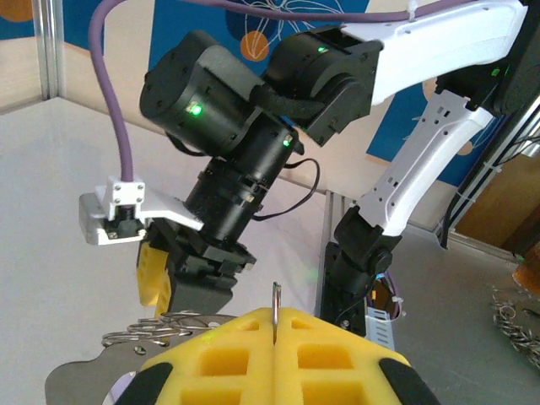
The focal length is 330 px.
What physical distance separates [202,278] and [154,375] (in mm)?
199

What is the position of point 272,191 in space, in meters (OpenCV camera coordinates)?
(0.006, -0.025, 0.751)

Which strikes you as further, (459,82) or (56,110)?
(56,110)

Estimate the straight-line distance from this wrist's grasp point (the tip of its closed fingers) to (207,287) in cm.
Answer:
17.1

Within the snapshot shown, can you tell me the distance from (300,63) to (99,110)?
2.510 ft

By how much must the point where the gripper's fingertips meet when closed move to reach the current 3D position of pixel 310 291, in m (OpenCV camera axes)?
(0.064, 0.110, 0.446)

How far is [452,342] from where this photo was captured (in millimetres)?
536

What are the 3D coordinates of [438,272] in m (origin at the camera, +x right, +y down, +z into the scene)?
(0.349, 0.146, 0.685)

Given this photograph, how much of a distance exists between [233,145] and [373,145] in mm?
578

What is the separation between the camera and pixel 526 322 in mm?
584

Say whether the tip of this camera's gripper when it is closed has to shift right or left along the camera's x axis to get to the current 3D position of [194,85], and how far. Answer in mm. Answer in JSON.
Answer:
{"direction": "left", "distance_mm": 49}

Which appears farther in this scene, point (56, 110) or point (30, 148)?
point (56, 110)

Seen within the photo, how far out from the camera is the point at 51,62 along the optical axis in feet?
2.555

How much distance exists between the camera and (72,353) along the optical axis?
1.175ft

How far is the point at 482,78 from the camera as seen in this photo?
35.9cm

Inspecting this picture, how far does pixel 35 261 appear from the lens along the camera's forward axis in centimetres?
43.4

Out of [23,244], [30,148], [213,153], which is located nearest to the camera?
[213,153]

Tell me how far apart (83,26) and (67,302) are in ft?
2.126

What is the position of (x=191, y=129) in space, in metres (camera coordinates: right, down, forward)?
(-0.052, -0.048, 0.219)

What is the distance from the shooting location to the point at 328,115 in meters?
0.244

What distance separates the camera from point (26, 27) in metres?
0.709

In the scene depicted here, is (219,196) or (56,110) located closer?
(219,196)

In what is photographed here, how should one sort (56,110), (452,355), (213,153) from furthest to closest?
(56,110) → (452,355) → (213,153)

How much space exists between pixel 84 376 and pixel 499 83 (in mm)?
431

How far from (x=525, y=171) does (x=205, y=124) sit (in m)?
1.020

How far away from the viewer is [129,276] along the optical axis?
46.0 centimetres

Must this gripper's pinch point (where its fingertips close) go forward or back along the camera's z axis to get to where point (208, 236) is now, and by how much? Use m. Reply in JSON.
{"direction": "forward", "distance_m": 0.162}
